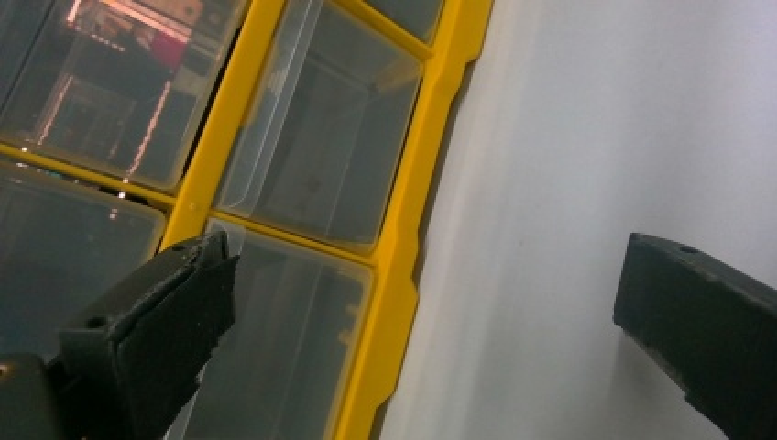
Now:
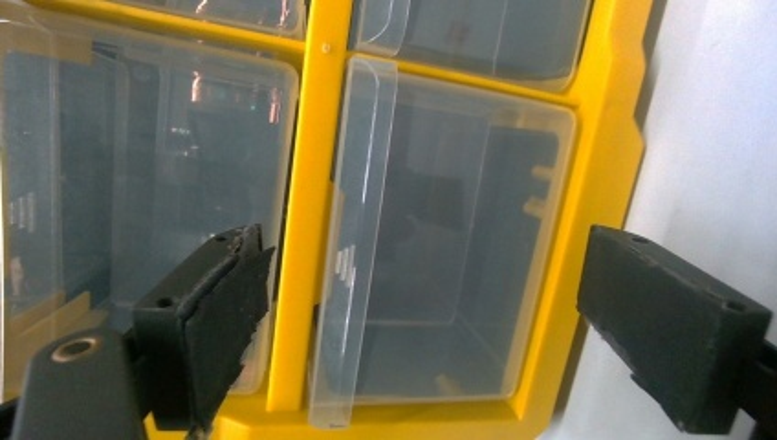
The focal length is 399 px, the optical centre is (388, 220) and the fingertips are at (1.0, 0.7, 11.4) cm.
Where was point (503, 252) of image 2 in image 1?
[316, 371]
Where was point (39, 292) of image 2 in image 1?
out of view
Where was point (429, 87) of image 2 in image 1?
[271, 243]
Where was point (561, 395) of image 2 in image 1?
out of view
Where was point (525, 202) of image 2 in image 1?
[339, 332]
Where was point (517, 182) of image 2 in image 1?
[335, 314]
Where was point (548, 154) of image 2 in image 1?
[356, 297]
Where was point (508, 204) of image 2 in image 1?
[328, 332]
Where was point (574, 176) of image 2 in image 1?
[370, 316]
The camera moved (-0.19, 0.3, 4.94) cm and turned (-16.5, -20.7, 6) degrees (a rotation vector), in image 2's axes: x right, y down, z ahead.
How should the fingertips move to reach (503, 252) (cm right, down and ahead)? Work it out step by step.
In image 1: (316, 371)
Lens distortion: small
Without the rotation = (316, 371) rotated by (16.5, 20.7, -6) degrees = (472, 248)
Parallax in x = 472 - 503 = -31 px
Pixels from centre = 472 - 388 = 84 px
Depth = (focal length × move right - pixels from centre × move ahead) / parallax = (399 × (-0.19) - 84 × 4.94) / (-31) = (-75.81 - 414.96) / (-31) = -490.77 / (-31) = 15.8 cm
Right of the camera = (x - centre x) × depth / focal length = (503 - 388) × 15.8 / 399 = 4.6 cm
Down from the camera = (y - centre y) × depth / focal length = (252 - 220) × 15.8 / 399 = 1.3 cm
Offset = (right, down, depth) - fingertips = (4.6, 1.3, 15.8) - (1.0, 0.7, 11.4) = (3.6, 0.6, 4.4) cm
Between the fingers? no
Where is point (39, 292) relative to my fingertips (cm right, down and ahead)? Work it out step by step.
In image 1: out of view, so can't triangulate
Estimated depth ≈ 12.6 cm
Right of the camera ≈ -11.2 cm
Down from the camera ≈ 2.3 cm
Offset = (right, down, depth) - fingertips = (-11.2, 2.3, 12.6) - (1.0, 0.7, 11.4) = (-12.2, 1.6, 1.2) cm
Between the fingers? no
